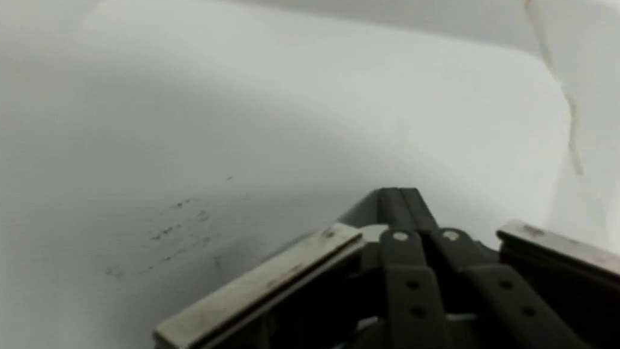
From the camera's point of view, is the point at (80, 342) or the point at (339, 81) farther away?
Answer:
the point at (80, 342)
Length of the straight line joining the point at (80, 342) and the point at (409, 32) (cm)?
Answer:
17.7 centimetres
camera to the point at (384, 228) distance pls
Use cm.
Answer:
14.5 centimetres
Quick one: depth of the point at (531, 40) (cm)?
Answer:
14.9 centimetres
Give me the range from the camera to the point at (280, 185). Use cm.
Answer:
16.5 centimetres
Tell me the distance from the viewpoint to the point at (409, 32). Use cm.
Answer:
15.0 centimetres
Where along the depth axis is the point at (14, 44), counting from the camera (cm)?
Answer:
15.6 centimetres
